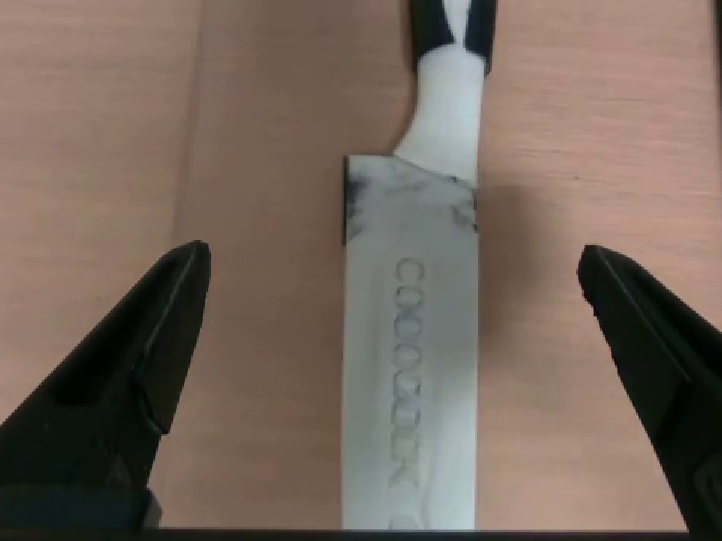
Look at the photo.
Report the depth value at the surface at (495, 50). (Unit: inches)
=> around 7.8 in
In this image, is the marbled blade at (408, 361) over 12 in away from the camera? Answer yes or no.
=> no
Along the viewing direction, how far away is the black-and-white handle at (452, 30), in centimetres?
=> around 18.0 cm
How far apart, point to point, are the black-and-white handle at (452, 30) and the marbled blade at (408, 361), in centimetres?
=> around 12.1 cm
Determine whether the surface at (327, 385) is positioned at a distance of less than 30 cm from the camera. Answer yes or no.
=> yes
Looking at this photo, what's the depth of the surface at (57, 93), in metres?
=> around 0.190 m
